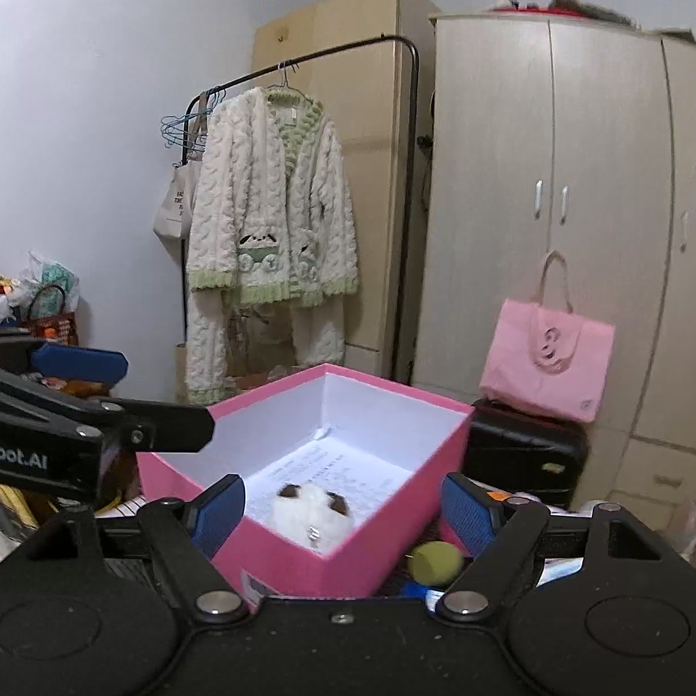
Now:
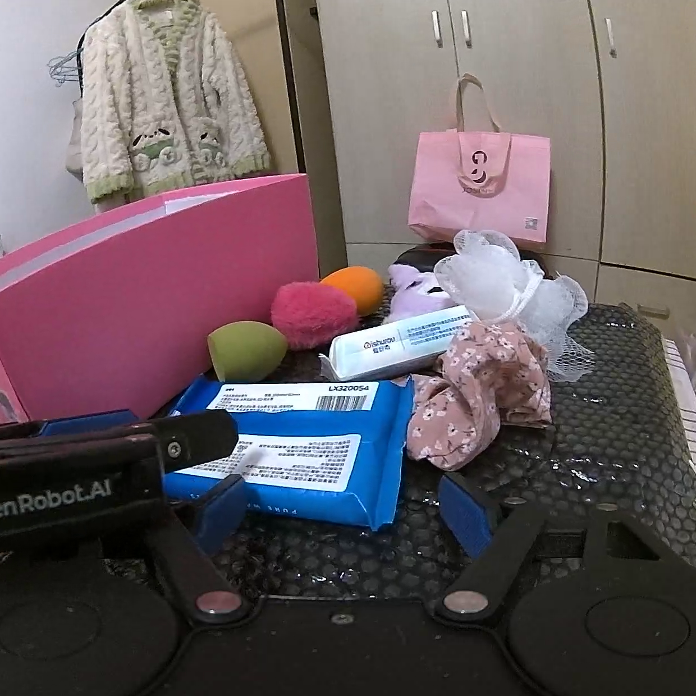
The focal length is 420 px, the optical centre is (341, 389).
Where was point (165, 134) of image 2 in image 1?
[273, 241]
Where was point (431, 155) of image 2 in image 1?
[511, 324]
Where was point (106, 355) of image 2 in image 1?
[366, 571]
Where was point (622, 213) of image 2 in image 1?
[659, 395]
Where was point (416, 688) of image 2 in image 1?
on the gripper
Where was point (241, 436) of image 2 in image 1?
hidden
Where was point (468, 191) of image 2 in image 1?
[537, 365]
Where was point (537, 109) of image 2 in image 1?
[608, 294]
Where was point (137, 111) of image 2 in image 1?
[250, 209]
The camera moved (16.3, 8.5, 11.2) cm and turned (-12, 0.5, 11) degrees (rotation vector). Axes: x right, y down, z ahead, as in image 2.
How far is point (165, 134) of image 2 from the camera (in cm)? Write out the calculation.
Match in image 1: (273, 241)
Lens distortion: too large to triangulate
Depth by eye ~ 86.7 cm
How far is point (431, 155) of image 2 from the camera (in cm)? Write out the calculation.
Match in image 1: (511, 324)
Lens distortion: too large to triangulate
Depth by eye ~ 83.8 cm
